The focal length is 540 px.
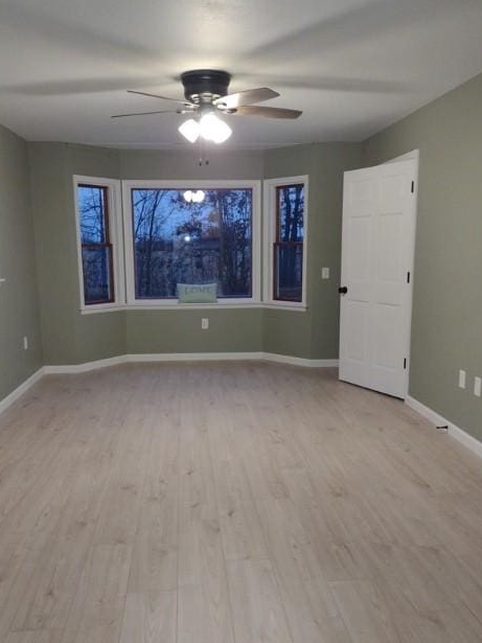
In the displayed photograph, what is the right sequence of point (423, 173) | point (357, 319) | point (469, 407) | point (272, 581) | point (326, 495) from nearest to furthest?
point (272, 581) < point (326, 495) < point (469, 407) < point (423, 173) < point (357, 319)

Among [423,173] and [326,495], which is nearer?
[326,495]

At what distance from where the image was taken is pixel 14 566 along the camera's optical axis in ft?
7.97

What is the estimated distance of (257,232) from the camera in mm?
6656

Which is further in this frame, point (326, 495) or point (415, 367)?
point (415, 367)

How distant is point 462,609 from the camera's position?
2149 mm

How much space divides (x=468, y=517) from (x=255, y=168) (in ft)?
15.7

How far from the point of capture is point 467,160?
12.9 feet

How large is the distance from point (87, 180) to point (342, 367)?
3537mm

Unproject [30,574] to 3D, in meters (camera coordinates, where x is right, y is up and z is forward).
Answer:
(-0.95, -1.15, 2.37)

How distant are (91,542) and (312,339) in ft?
13.4

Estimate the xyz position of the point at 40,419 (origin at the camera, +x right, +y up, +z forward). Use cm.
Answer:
(-173, -85, 454)

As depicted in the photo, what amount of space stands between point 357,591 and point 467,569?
1.82 feet

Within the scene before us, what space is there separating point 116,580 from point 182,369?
4.05m

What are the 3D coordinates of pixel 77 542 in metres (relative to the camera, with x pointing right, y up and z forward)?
(-0.82, -1.11, 2.64)

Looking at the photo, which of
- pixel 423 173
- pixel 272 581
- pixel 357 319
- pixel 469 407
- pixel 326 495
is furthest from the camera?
pixel 357 319

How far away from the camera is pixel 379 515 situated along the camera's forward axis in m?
2.92

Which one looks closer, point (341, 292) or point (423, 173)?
point (423, 173)

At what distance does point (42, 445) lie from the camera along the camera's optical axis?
3948mm

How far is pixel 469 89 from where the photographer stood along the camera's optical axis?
3.86 metres

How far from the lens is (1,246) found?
489cm

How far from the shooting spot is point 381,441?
4048mm

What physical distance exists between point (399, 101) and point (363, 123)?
0.79 meters
